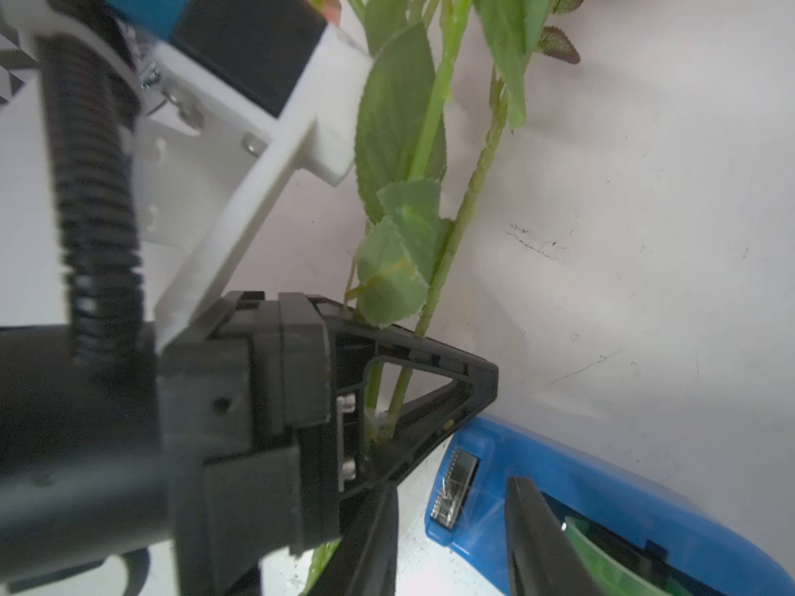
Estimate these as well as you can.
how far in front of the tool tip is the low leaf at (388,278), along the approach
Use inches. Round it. 1 in
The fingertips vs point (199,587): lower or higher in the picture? Higher
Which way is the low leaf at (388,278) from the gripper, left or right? Left
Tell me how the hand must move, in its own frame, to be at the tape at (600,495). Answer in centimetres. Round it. 6 cm to the right, 2 cm down and 2 cm forward
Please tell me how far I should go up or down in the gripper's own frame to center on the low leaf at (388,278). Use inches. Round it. 2 in up
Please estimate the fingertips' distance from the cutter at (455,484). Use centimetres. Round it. 5 cm
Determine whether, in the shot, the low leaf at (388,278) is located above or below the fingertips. Above
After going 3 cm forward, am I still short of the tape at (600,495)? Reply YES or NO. NO
